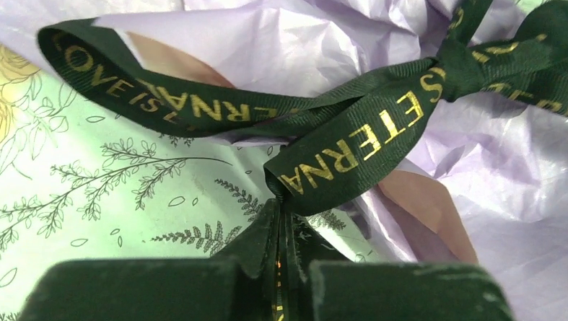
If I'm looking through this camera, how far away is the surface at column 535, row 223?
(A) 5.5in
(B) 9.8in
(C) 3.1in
(A) 5.5in
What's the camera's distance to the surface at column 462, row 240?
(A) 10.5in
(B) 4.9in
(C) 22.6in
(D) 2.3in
(B) 4.9in
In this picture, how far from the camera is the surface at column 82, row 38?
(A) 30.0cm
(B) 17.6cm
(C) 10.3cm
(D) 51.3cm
(C) 10.3cm
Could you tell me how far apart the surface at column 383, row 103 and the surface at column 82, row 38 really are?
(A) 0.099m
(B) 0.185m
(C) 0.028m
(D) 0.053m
(A) 0.099m
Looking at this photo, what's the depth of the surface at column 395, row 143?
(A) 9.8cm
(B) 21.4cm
(A) 9.8cm
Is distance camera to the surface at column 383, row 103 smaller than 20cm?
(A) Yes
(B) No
(A) Yes
